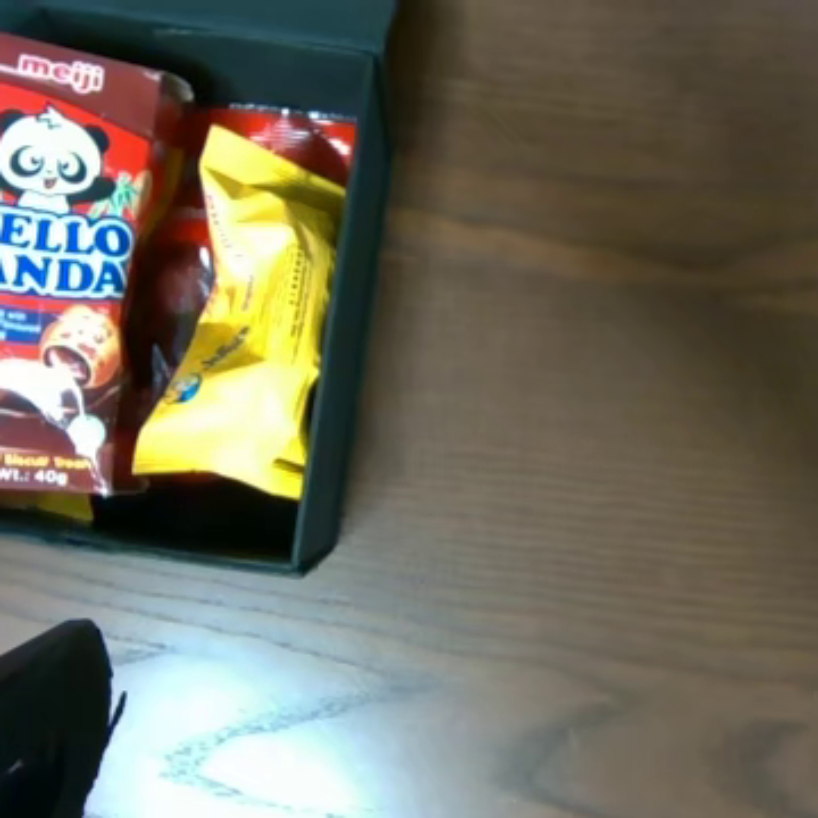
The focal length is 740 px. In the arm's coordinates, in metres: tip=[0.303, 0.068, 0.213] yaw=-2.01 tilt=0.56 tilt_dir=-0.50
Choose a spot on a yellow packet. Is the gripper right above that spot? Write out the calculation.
Yellow packet: pixel (223, 428)
Spot straight below the gripper: (439, 555)
Error right in the picture ≈ -0.069 m
Error up in the picture ≈ 0.045 m
Picture right, in the arm's axes = (cos(yaw), sin(yaw)) = (cos(-2.01), sin(-2.01)) = (-0.425, -0.905)
Picture up, in the arm's axes = (-sin(yaw), cos(yaw)) = (0.905, -0.425)
Move = error right · picture right + error up · picture up = -0.069 · (-0.425, -0.905) + 0.045 · (0.905, -0.425) = (0.070, 0.043) m
Goal = tip + move = (0.303, 0.068) + (0.070, 0.043) = (0.373, 0.111) m
Distance to move = √(0.070² + 0.043²) = 0.082 m
Lined up (within 0.02 m)? 0.082 ≥ 0.02, so no
